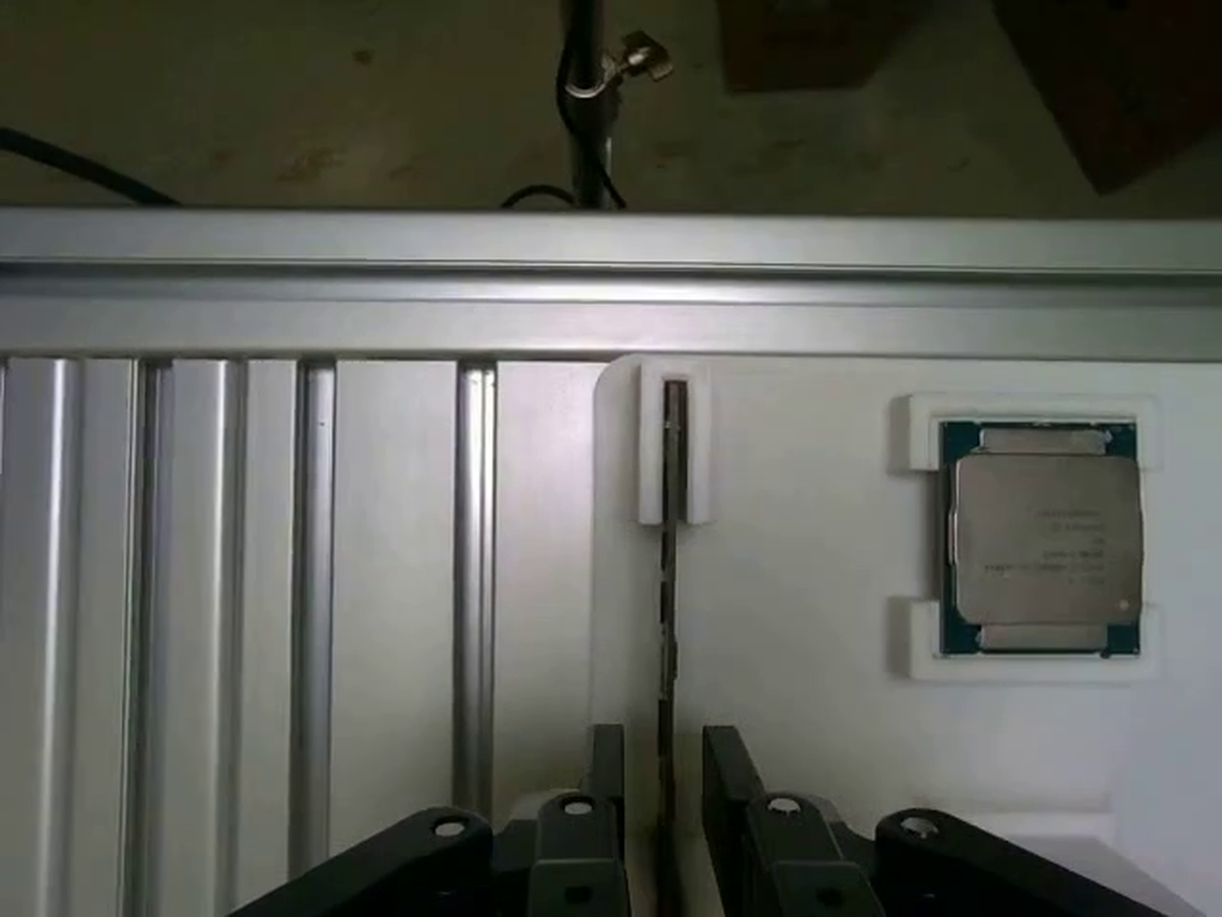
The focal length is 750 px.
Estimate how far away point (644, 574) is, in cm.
17.8
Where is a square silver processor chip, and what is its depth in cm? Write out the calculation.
Pixel: (1045, 526)
Edge pixels: (949, 551), (1142, 551)
Size in the image = 1142 - 949 = 193 px
Actual size: about 4.3 cm
Depth = focal length * actual size / size in the image = 750 * 4.3 / 193 = 16.7 cm
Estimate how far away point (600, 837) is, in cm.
9.2
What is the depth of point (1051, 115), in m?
1.09
